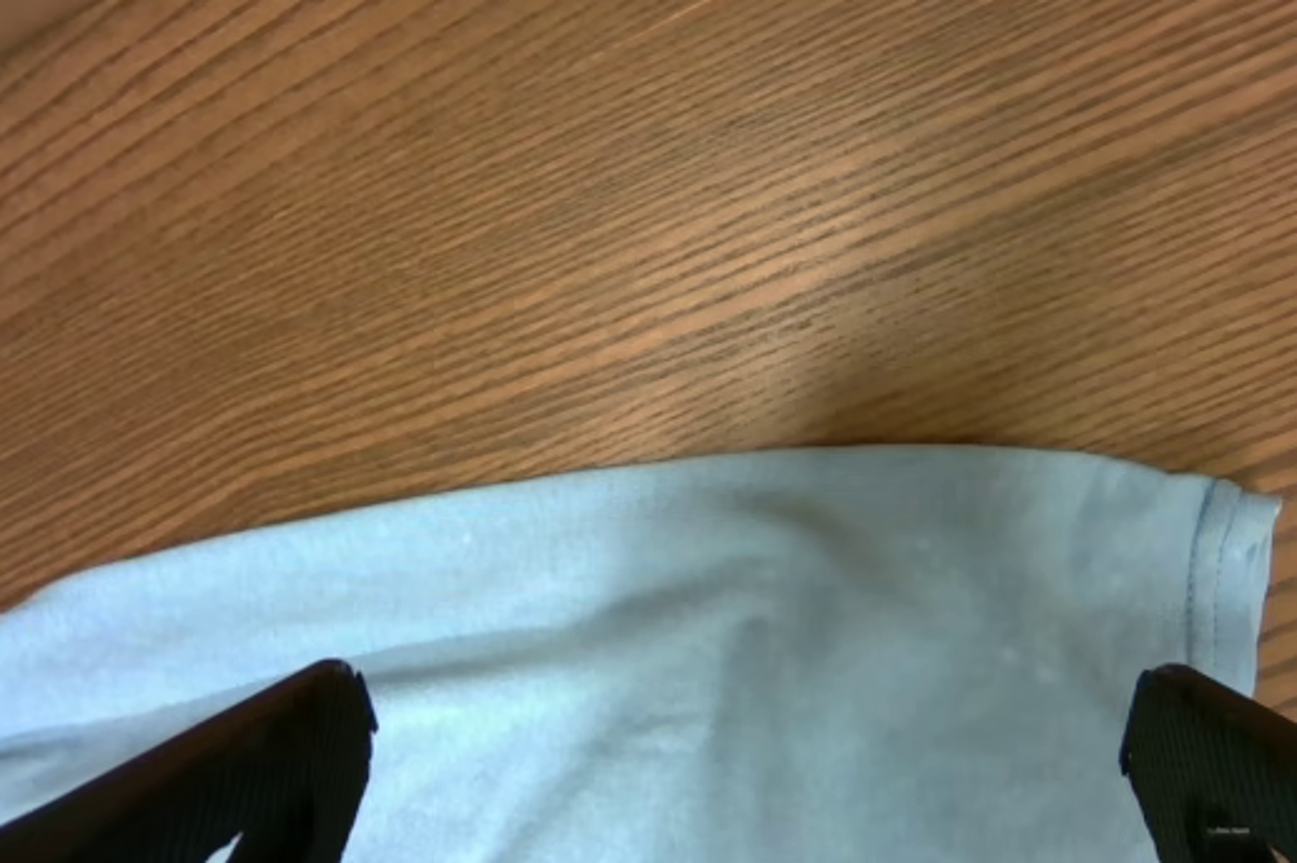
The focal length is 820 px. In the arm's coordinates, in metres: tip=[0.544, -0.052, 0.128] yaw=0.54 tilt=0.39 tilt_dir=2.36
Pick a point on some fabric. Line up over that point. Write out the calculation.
Fabric: at (768, 653)
Going straight down, the gripper lands at: (797, 510)
Error right in the picture ≈ -0.008 m
Error up in the picture ≈ -0.041 m
Picture right, in the arm's axes = (cos(yaw), sin(yaw)) = (cos(0.54), sin(0.54)) = (0.858, 0.514)
Picture up, in the arm's axes = (-sin(yaw), cos(yaw)) = (-0.514, 0.858)
Move = error right × picture right + error up × picture up = -0.008 × (0.858, 0.514) + (-0.041) × (-0.514, 0.858) = (0.014, -0.039) m
New position = tip + move = (0.544, -0.052) + (0.014, -0.039) = (0.558, -0.091) m
Length of the move = √(0.014² + (-0.039)²) = 0.041 m
Lined up before the move (within 0.02 m)? 0.041 ≥ 0.02, so no
